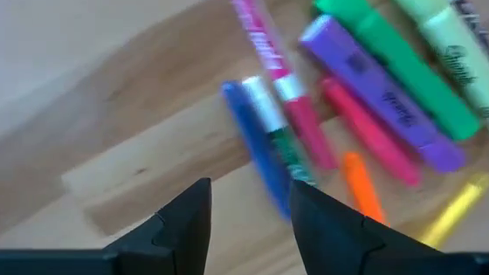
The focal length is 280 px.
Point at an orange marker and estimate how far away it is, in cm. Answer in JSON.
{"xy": [361, 185], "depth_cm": 16.8}
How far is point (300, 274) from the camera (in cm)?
18.6
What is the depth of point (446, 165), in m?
0.16
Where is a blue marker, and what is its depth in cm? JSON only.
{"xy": [273, 173], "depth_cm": 15.9}
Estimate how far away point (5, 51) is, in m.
0.13
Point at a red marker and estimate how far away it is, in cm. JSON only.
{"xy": [246, 2], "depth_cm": 13.9}
